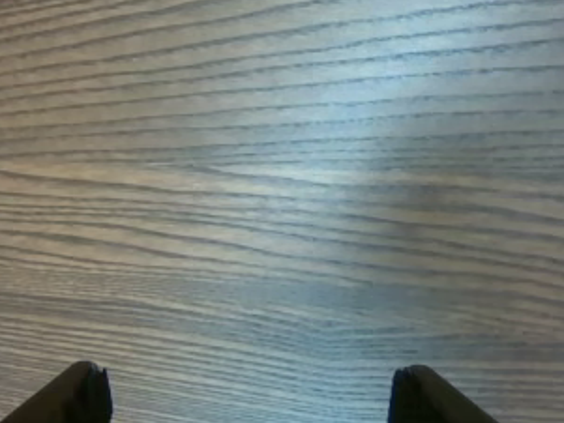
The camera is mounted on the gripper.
Operator: What distance separates point (21,307) from the camera? Reply in plain English.
Robot: Maybe 32.9 cm.
Operator: For this image, determine the depth of point (141,208). Reply in plain English.
Robot: It's about 30.5 cm away.
Operator: Estimate the camera's range to point (192,124). Reply in plain English.
Robot: It's 29.2 cm away.
Operator: what depth is point (285,145) at
Reply in plain English.
Robot: The depth is 28.5 cm.
Operator: Quick check: how far is point (428,19) from point (192,124)? Reply in plain English.
Robot: Roughly 11.9 cm in a straight line.
